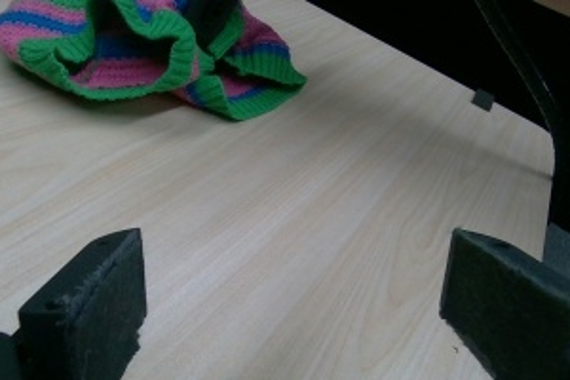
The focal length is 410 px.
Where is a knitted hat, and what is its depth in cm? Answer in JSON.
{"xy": [116, 50], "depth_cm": 24.9}
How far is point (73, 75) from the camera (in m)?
0.238
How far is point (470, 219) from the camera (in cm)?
27.4
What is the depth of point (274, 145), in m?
0.268
